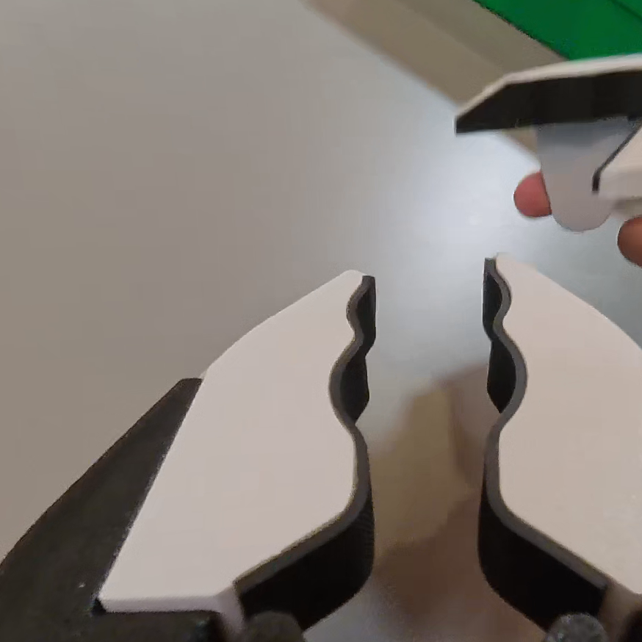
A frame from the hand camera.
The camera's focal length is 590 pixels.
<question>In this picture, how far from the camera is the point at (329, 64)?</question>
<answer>roughly 333 mm</answer>
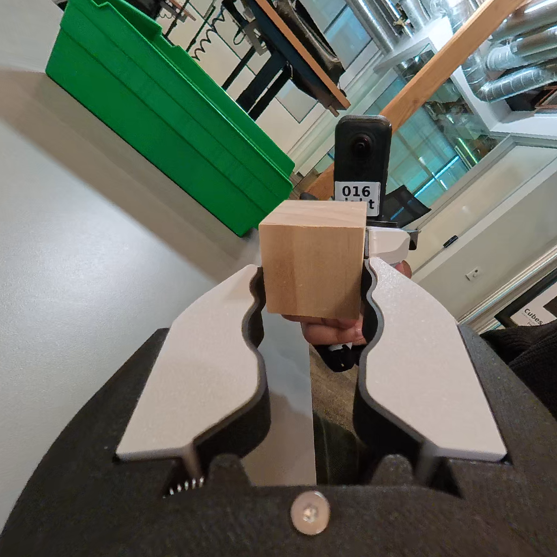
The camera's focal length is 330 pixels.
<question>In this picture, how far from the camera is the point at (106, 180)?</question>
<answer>roughly 323 mm</answer>
